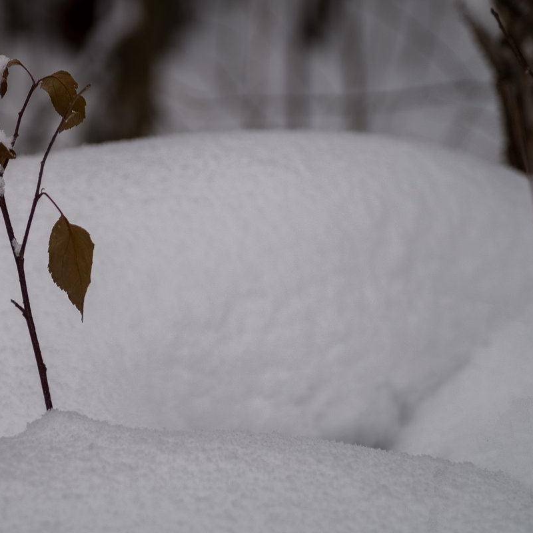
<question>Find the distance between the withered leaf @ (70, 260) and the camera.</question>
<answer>49.6cm</answer>
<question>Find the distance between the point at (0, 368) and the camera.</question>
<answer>53.5cm</answer>
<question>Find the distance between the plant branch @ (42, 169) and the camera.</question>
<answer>50.5cm</answer>
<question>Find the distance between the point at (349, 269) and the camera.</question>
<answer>60.5cm</answer>
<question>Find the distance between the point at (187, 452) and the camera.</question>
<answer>45.5cm</answer>
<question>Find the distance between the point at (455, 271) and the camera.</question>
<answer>63.2cm</answer>
